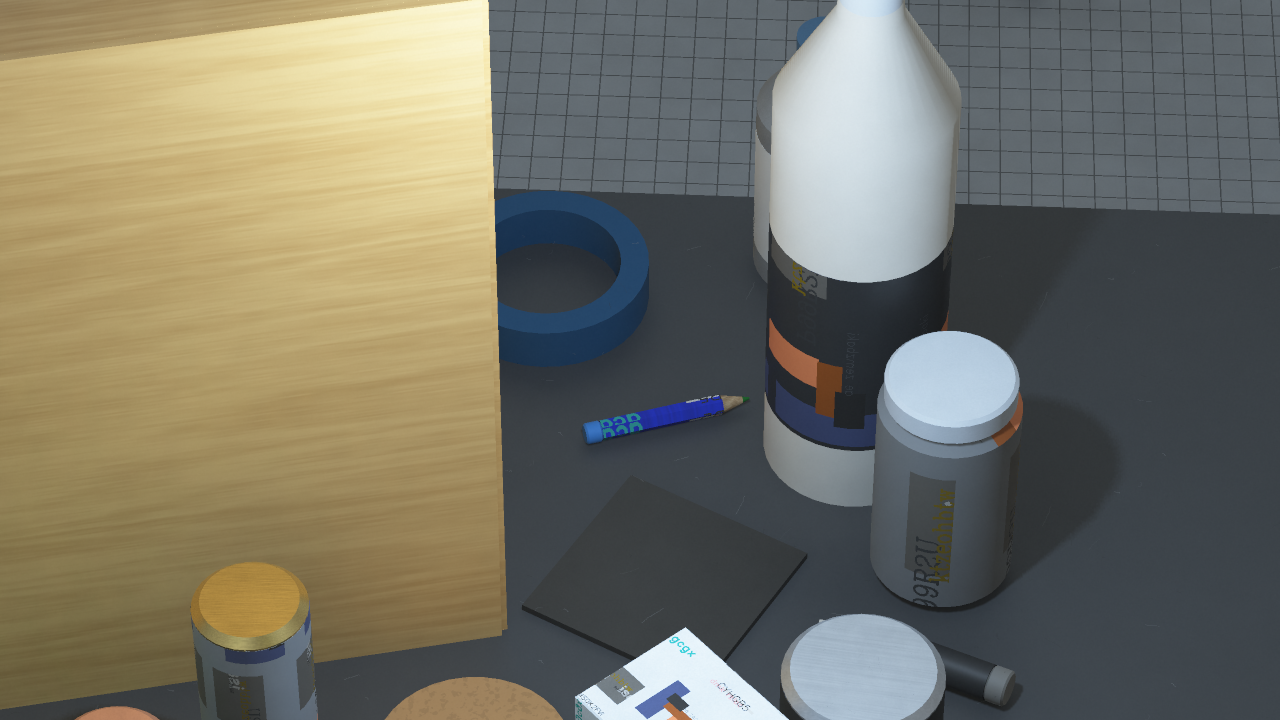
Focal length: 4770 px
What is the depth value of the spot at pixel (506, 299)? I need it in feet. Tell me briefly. Roughly 8.1 feet from the viewpoint.
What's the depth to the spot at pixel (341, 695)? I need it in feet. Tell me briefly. That's 7.4 feet.
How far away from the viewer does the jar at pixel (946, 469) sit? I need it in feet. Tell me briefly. 7.3 feet.
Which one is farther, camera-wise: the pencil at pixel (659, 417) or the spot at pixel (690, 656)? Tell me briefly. The pencil at pixel (659, 417), I'd say.
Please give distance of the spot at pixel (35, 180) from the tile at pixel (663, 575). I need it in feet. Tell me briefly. I'd say 1.4 feet.
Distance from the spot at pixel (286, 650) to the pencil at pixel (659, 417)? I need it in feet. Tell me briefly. Roughly 1.1 feet in a straight line.
